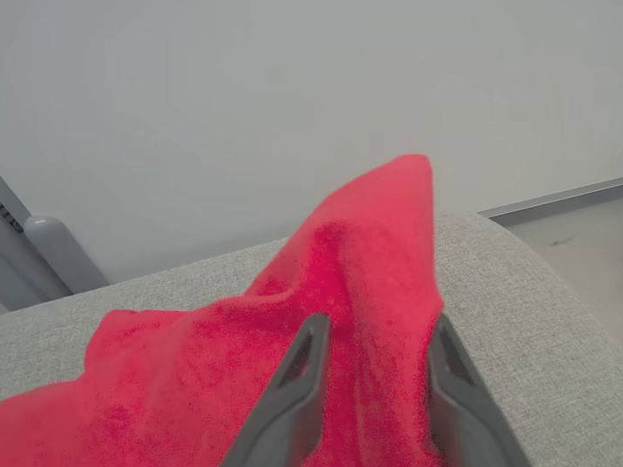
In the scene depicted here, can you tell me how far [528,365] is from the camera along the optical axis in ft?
0.711

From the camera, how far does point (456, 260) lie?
27.6cm

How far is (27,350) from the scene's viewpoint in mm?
266

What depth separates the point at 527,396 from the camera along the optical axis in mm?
205

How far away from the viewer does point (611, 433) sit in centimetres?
18.5

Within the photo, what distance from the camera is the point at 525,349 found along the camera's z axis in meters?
0.224

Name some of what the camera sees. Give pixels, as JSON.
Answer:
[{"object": "garment", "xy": [177, 409]}]
